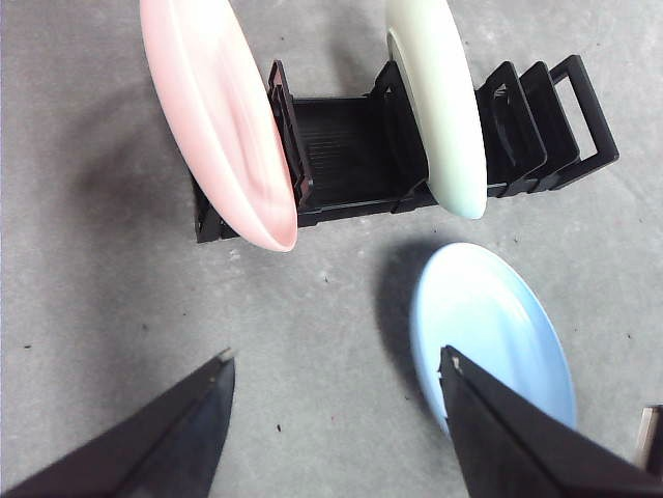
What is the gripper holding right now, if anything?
The gripper isn't holding anything.
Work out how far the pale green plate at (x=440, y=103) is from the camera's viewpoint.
roughly 29.0cm
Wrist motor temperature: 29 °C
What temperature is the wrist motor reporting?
29 °C
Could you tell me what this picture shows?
It shows a view from above of pastel-coloured plates and a black rack on a grey surface, with dark gripper fingers at the bottom edge.
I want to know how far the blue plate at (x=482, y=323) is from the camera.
roughly 44.4cm
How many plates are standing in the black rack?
Two plates are standing in the rack.
